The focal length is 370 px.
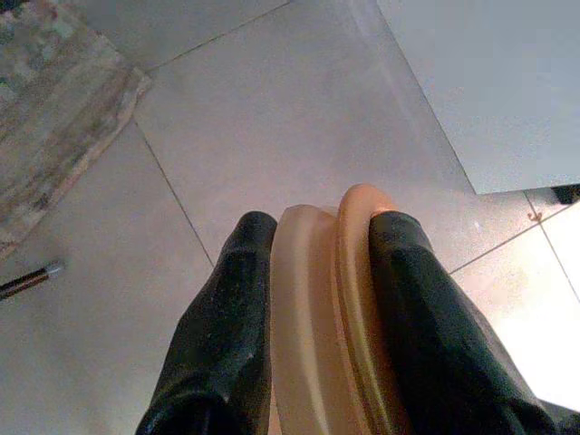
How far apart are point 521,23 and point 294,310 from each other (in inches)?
19.94

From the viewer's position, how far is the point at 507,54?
47.0 centimetres

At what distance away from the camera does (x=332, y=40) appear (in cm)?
69.1

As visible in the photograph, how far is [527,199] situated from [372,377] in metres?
0.79

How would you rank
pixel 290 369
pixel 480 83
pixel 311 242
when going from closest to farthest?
pixel 290 369
pixel 311 242
pixel 480 83

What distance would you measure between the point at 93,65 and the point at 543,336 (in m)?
0.99

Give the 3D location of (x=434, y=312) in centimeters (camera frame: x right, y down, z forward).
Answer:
(2.3, 1.5, 6.0)

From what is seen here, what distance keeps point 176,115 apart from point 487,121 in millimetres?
529

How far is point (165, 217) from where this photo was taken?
0.67 meters

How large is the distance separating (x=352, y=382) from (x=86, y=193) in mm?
709

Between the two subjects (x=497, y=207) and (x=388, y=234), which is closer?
(x=388, y=234)

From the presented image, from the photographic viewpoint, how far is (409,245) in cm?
7.7

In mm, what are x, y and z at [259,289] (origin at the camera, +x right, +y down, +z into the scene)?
(-6, 14, 70)

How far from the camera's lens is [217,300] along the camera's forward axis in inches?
2.56

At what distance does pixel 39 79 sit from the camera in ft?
2.14

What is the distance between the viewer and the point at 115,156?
66.2 centimetres

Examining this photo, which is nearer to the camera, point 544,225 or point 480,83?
point 480,83

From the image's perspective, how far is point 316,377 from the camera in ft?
0.21

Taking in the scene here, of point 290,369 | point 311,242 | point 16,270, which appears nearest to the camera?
point 290,369

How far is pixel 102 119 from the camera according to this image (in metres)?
0.66

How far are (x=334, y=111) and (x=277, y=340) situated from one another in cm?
66.2

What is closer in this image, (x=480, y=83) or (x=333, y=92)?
(x=480, y=83)

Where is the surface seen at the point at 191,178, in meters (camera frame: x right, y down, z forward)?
(-0.185, -0.072, 0.674)
